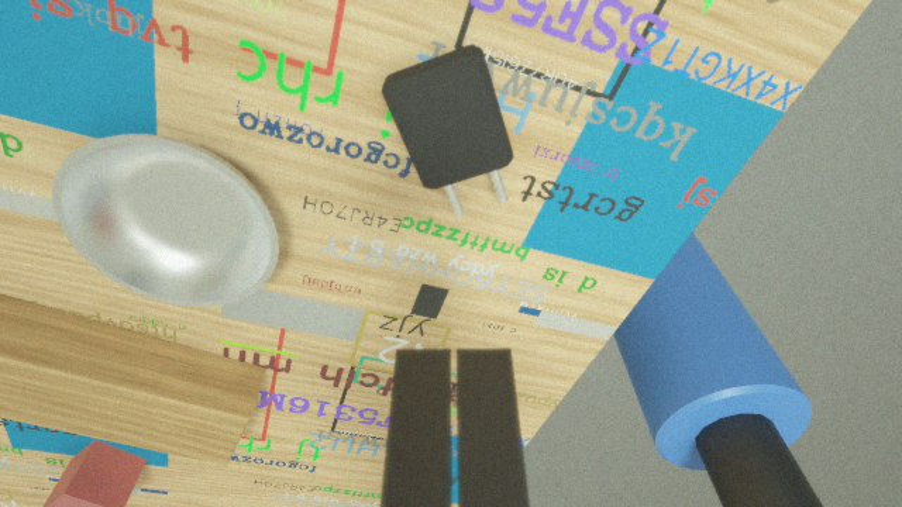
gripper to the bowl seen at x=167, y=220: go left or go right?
left
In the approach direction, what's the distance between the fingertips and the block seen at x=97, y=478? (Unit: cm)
8.2 cm
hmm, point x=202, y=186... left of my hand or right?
left
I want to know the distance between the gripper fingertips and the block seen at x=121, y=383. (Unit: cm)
21.0 cm
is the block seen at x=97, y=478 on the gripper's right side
no
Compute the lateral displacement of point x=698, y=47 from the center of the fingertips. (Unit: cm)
right: 8.7 cm
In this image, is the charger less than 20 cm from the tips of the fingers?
yes
